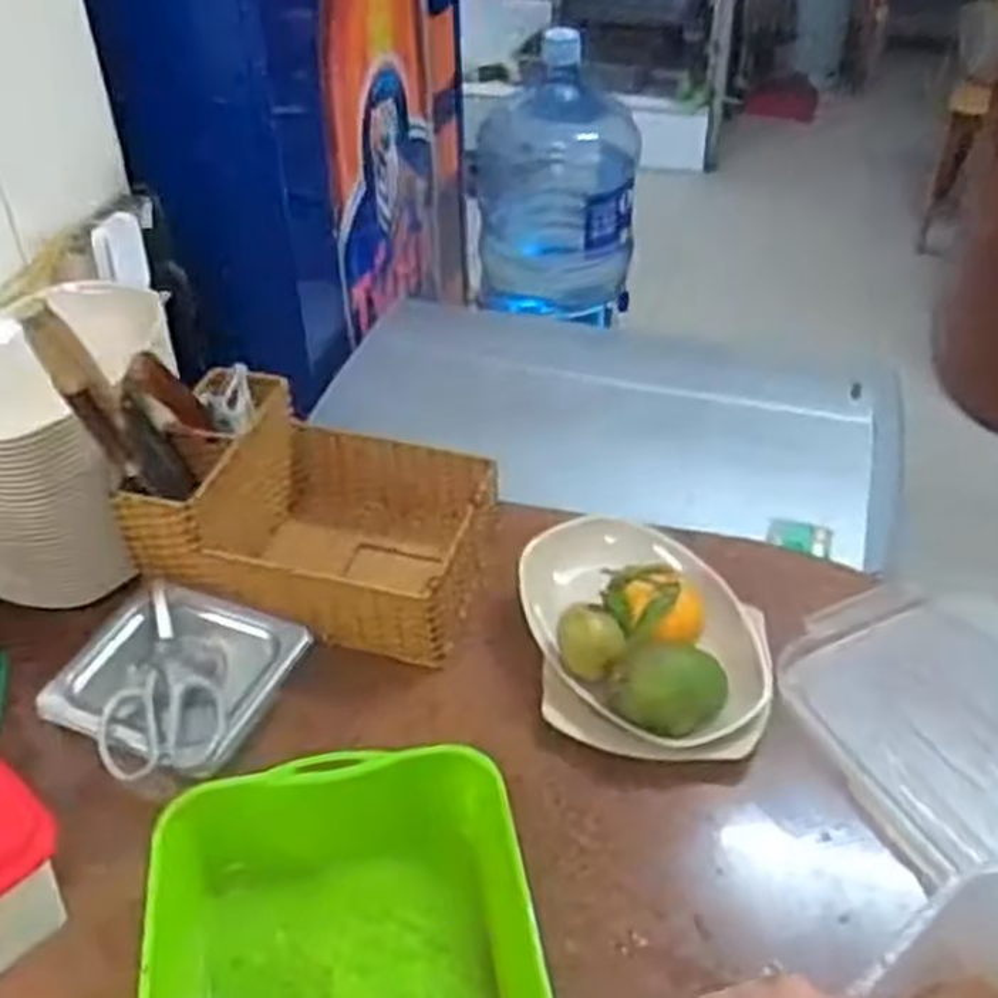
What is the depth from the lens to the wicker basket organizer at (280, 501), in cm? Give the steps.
Opposite edges: (114, 494), (465, 621)
Actual size across the view ≈ 35.5 cm
Size in the image = √((465 − 114)² + (621 − 494)²) = 373 px
Focal length ≈ 1070 px
Distance = focal length × actual size ÷ size in the image = 1070 × 35.5 ÷ 373 = 101.8 cm
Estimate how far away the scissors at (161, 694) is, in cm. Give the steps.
Opposite edges: (165, 587), (99, 759)
Actual size across the view ≈ 15.0 cm
Size in the image = √((165 − 99)² + (759 − 587)²) = 184 px
Distance = focal length × actual size ÷ size in the image = 1070 × 15.0 ÷ 184 = 87.2 cm
